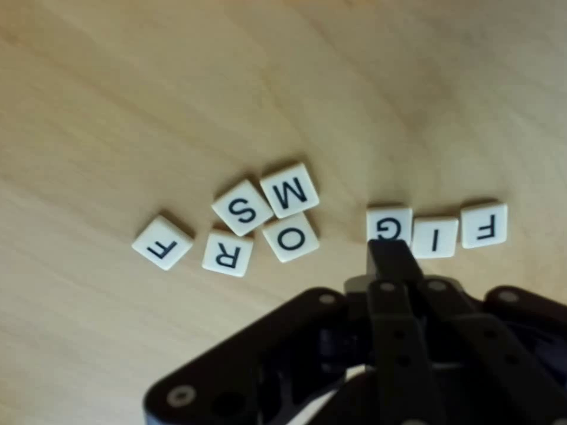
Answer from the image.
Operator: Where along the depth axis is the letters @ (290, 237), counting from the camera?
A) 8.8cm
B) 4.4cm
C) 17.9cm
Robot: C
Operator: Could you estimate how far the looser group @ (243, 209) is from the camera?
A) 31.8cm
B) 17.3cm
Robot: B
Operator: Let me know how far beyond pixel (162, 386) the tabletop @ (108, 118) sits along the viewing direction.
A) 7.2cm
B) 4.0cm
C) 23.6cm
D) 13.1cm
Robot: A
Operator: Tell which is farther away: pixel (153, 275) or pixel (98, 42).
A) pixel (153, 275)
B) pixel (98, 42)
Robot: A
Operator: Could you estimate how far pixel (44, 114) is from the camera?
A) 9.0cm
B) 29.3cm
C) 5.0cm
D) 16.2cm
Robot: D
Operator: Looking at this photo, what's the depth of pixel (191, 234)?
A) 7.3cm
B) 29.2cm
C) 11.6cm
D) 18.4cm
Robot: D
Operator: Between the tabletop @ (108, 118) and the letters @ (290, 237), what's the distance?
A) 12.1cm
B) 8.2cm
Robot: B
